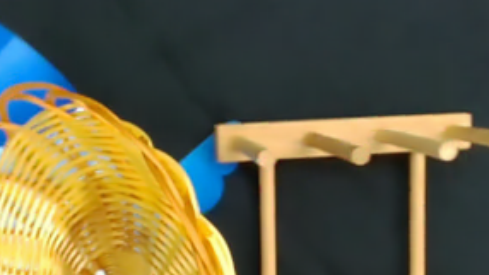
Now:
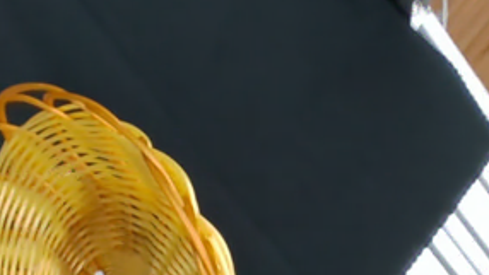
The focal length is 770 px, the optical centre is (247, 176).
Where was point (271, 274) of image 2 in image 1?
out of view
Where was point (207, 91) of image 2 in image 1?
out of view
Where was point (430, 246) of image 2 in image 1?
out of view
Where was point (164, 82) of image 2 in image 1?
out of view
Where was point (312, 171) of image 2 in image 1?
out of view
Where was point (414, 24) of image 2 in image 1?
out of view
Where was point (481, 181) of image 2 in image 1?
out of view
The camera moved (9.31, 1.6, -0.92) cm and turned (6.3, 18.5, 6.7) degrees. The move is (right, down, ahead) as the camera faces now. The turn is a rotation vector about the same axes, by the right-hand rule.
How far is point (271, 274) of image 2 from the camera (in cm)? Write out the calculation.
Match in image 1: out of view, so can't triangulate
Estimated depth ≈ 58.4 cm
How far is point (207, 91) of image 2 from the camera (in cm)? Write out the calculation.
Match in image 1: out of view, so can't triangulate
Estimated depth ≈ 56.1 cm
